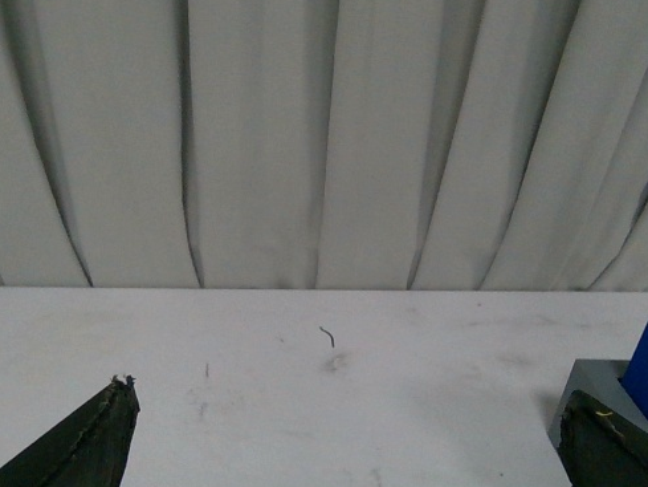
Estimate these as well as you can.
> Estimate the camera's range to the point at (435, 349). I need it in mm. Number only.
528
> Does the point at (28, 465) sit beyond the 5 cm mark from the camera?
yes
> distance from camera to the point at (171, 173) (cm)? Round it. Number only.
51
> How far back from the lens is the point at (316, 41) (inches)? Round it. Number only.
18
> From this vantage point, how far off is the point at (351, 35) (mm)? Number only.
450
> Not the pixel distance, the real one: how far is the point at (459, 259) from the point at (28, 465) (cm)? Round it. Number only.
56
